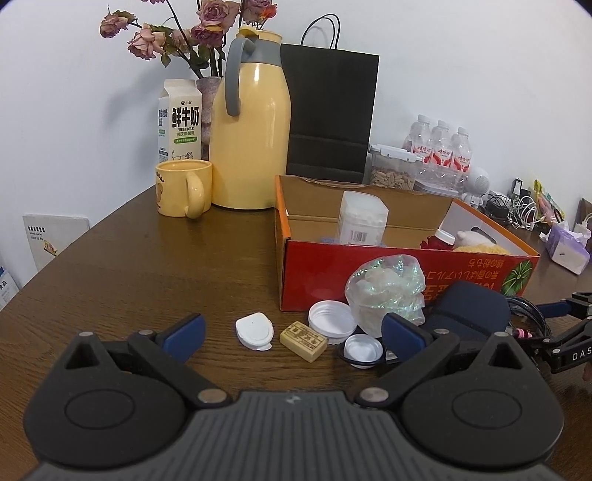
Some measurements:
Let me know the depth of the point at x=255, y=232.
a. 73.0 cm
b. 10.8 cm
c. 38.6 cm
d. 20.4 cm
c. 38.6 cm
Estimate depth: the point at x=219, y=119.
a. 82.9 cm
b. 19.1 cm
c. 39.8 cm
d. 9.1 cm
c. 39.8 cm
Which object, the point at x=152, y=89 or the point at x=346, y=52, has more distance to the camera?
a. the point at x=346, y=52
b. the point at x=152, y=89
b. the point at x=152, y=89
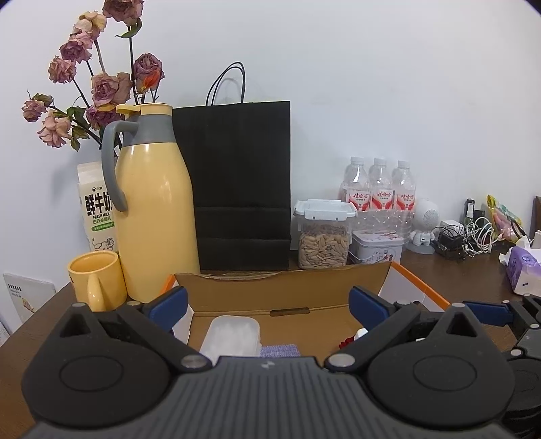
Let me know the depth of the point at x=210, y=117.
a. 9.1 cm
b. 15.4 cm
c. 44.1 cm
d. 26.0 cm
c. 44.1 cm
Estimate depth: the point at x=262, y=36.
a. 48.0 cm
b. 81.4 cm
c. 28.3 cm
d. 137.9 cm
a. 48.0 cm
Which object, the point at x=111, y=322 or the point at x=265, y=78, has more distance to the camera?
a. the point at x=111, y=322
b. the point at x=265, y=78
b. the point at x=265, y=78
